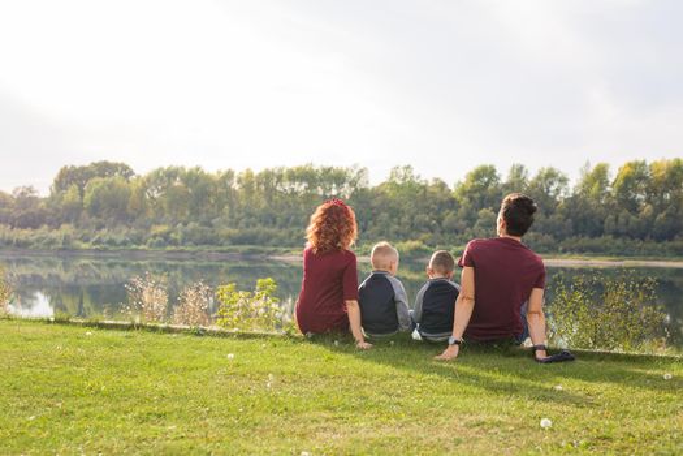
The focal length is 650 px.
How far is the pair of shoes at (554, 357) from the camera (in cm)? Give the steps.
Edge pixels: (535, 359), (573, 355)
Real size ~ 35.0 cm
Size in the image = sqrt((573 - 535)**2 + (359 - 355)**2) = 38 px
Depth = focal length * real size / size in the image = 650 * 35.0 / 38 = 598.7 cm
